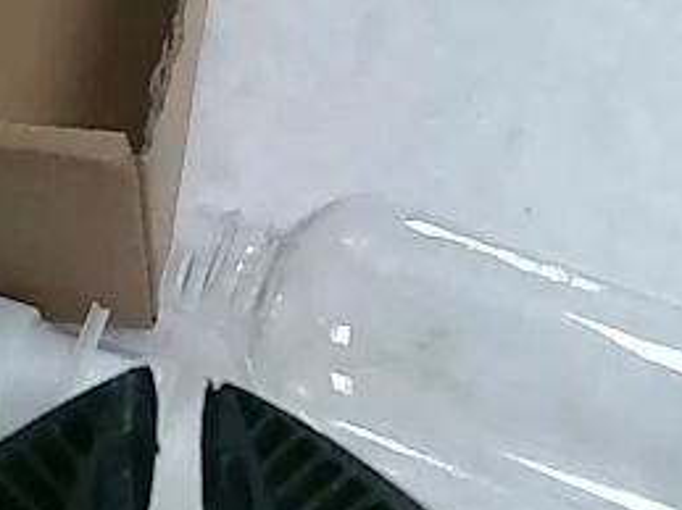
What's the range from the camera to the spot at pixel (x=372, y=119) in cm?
22.6 centimetres
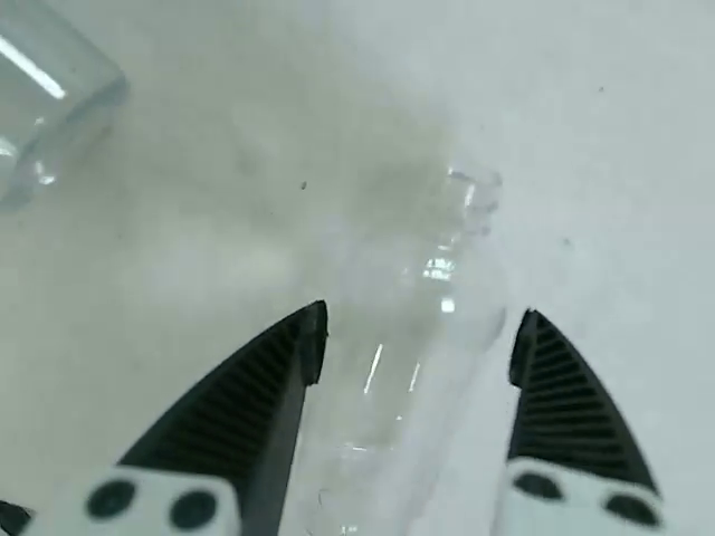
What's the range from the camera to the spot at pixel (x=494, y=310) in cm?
15.5 centimetres
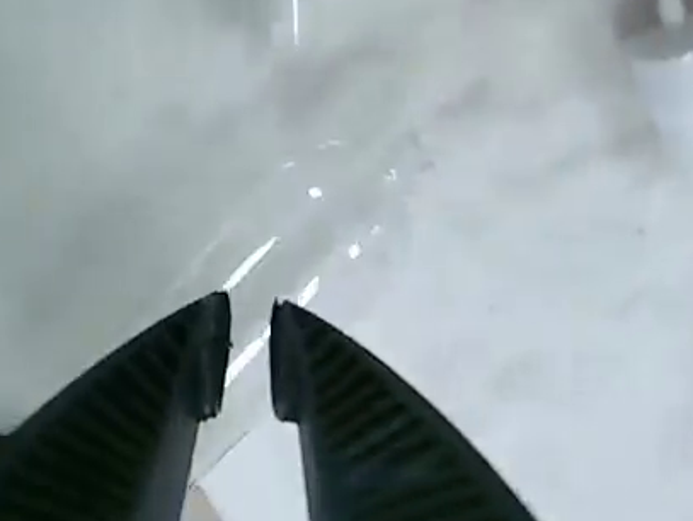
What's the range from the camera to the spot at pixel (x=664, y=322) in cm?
22.1 centimetres
